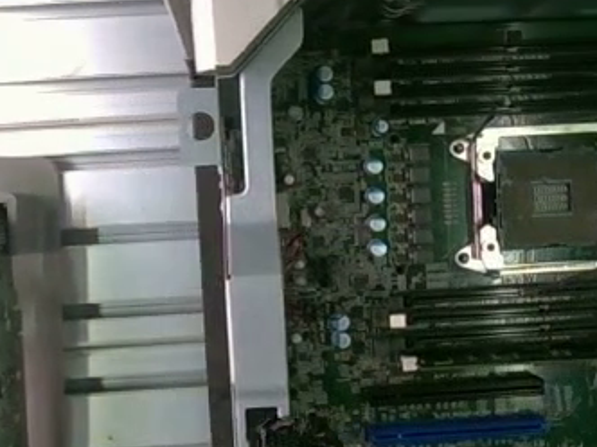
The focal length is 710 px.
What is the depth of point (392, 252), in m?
0.36
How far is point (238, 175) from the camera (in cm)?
22.5
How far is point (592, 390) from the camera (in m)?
0.37
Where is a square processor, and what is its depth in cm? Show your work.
Location: (551, 200)
Edge pixels: (551, 146), (553, 247)
Size in pixels = √((553 - 551)² + (247 - 146)²) = 101 px
Real size ≈ 5.1 cm
Depth = focal length · real size / size in pixels = 710 · 5.1 / 101 = 35.9 cm
